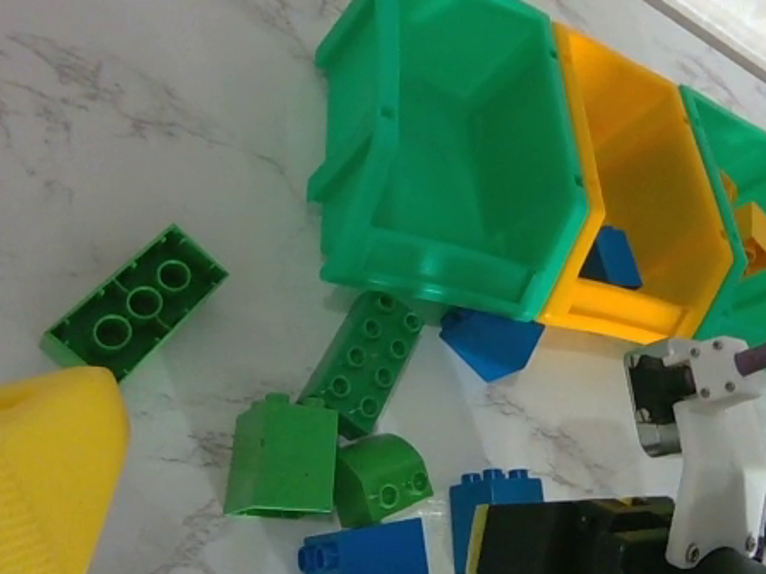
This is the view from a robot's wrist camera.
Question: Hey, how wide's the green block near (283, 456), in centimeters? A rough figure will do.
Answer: about 4 centimeters

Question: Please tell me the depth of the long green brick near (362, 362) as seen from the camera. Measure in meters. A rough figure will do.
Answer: about 0.30 meters

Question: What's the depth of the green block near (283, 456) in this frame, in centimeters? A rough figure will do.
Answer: about 25 centimeters

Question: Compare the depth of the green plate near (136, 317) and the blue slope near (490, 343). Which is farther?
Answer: the blue slope

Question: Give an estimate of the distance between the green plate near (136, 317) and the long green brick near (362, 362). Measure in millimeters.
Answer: about 95 millimeters

